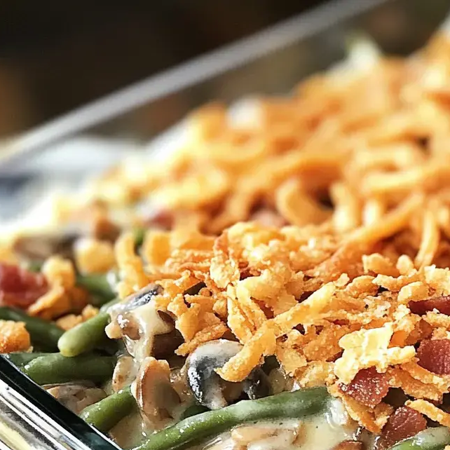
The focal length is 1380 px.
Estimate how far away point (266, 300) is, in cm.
47.2
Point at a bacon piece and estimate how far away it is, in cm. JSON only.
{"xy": [8, 284], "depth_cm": 54.9}
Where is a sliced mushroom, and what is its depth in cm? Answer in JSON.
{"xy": [214, 382], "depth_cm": 46.6}
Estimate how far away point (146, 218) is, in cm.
63.1
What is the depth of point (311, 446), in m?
0.455
